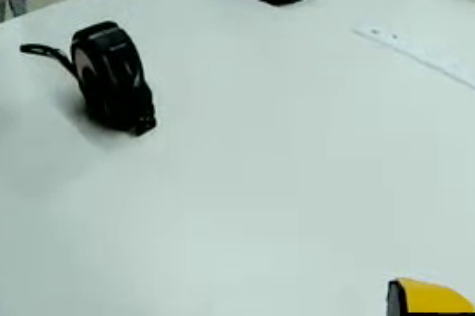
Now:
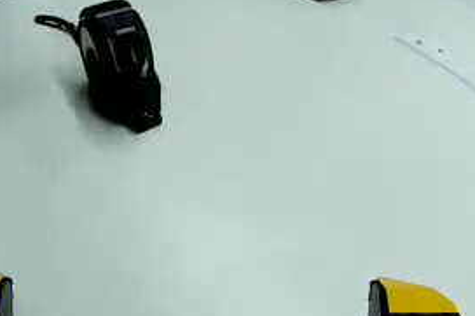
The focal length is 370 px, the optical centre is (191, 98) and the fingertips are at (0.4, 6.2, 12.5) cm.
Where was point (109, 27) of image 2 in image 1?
[102, 45]
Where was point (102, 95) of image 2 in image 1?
[99, 106]
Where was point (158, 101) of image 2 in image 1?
[151, 106]
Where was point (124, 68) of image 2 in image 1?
[120, 80]
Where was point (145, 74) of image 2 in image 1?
[137, 84]
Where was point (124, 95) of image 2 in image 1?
[121, 104]
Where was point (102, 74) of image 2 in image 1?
[99, 87]
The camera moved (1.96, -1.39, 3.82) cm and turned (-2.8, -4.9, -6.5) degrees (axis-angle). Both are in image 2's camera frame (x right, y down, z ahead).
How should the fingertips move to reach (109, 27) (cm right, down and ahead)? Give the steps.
Same point in image 1: (102, 45)
Lens distortion: small
Corrected for the turn = (102, 45) rotated by (2.8, 4.9, 6.5) degrees = (142, 20)
Disparity in x = 142 - 109 = 33 px
Pixels from centre = 142 - 191 = -49 px
Depth = (focal length * move right - pixels from centre * move ahead) / disparity = (370 * 1.96 - (-49) * 3.82) / 33 = (725.2 - (-187.18)) / 33 = 912.38 / 33 = 27.6 cm
Right of the camera ≈ -6.3 cm
Down from the camera ≈ -5.5 cm
Offset = (right, down, depth) - fingertips = (-6.3, -5.5, 27.6) - (0.4, 6.2, 12.5) = (-6.7, -11.7, 15.1) cm
Is that point where the fingertips would close? no
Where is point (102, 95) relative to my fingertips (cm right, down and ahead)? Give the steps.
Same point in image 1: (99, 106)
Lens distortion: small
Corrected for the turn = (99, 106) rotated by (2.8, 4.9, 6.5) degrees = (133, 79)
Disparity in x = 133 - 102 = 31 px
Pixels from centre = 133 - 191 = -58 px
Depth = (focal length * move right - pixels from centre * move ahead) / disparity = (370 * 1.96 - (-58) * 3.82) / 31 = (725.2 - (-221.56)) / 31 = 946.76 / 31 = 30.5 cm
Right of the camera ≈ -7.5 cm
Down from the camera ≈ -0.3 cm
Offset = (right, down, depth) - fingertips = (-7.5, -0.3, 30.5) - (0.4, 6.2, 12.5) = (-7.9, -6.5, 18.0) cm
Is that point where the fingertips would close? no
